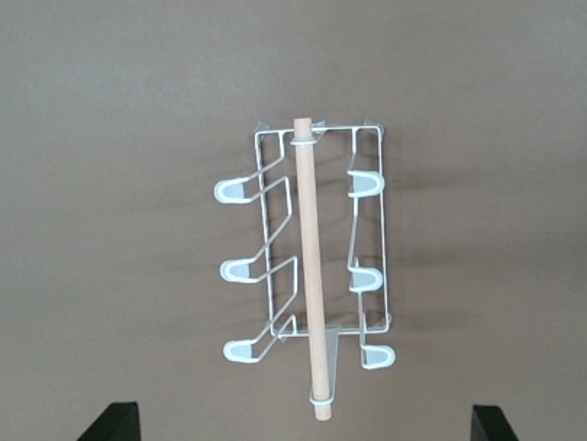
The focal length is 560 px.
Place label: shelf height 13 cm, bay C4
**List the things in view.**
A white wire rack, a wooden rod, two dark gripper tips

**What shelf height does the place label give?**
13 cm

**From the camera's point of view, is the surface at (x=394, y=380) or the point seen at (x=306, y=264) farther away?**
the surface at (x=394, y=380)

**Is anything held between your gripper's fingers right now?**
No, nothing is.

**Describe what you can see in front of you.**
A white wire rack with rounded, pale-tipped hooks on both sides lies against a plain grey-brown surface. A light wooden rod runs lengthwise along its middle. Two dark gripper tips show at the bottom edge of the view.

